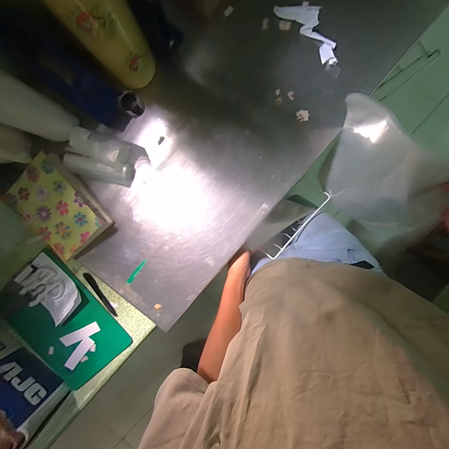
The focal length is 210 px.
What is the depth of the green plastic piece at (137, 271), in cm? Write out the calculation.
Edge pixels: (146, 259), (127, 283)
Actual size ≈ 7.1 cm
Size in the image = √((146 − 127)² + (283 − 259)²) = 31 px
Depth = focal length × actual size / size in the image = 210 × 7.1 / 31 = 48.1 cm
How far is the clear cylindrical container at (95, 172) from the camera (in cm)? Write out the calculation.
Edge pixels: (63, 162), (134, 177)
Actual size ≈ 15.9 cm
Size in the image = √((134 − 63)² + (177 − 162)²) = 73 px
Depth = focal length × actual size / size in the image = 210 × 15.9 / 73 = 45.7 cm
